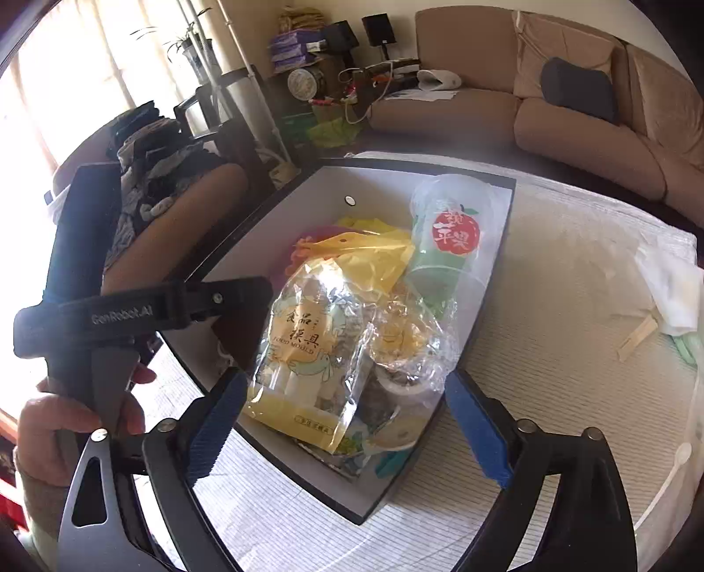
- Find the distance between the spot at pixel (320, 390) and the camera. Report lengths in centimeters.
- Roughly 19.9 centimeters.
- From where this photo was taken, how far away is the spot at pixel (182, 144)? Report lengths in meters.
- 0.782 meters or so.
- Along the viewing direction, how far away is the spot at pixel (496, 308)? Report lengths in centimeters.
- Maybe 27.6 centimeters.
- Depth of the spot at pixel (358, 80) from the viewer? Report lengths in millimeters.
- 898 millimeters.
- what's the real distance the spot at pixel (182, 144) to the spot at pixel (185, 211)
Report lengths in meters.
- It comes to 0.316 meters.
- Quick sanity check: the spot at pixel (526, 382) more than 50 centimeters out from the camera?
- no
